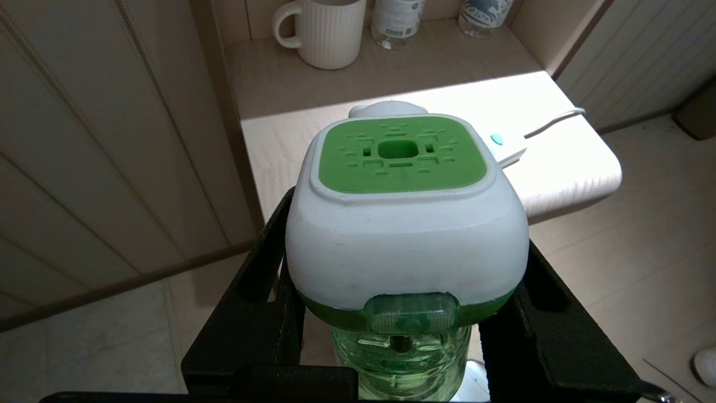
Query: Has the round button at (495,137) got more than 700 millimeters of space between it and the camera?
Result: nope
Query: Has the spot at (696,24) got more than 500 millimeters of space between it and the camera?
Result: yep
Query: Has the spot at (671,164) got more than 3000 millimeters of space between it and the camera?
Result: nope
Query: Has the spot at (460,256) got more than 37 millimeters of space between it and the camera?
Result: yep
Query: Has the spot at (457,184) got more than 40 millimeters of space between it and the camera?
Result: yep
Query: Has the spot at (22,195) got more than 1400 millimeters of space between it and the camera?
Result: nope
